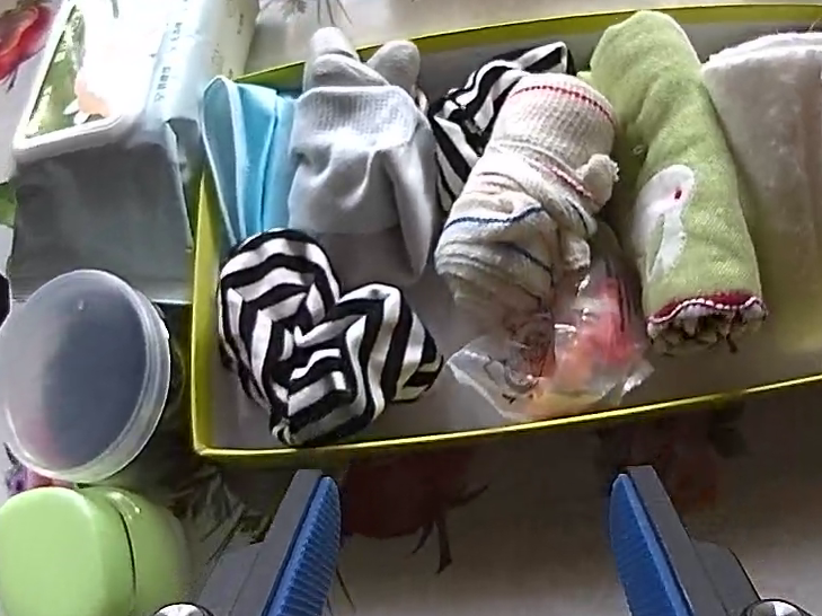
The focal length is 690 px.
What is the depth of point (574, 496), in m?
0.23
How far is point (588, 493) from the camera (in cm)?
22.8
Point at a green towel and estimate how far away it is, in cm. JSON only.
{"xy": [681, 184], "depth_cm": 20.2}
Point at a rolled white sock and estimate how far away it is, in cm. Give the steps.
Location: (529, 184)
Endpoints: (474, 330), (591, 88)
Size in pixels = √((591 - 474)² + (330 - 88)²) = 269 px
True size ≈ 8.7 cm
Depth = focal length × true size / size in pixels = 690 × 8.7 / 269 = 22.3 cm
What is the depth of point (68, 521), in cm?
18.1
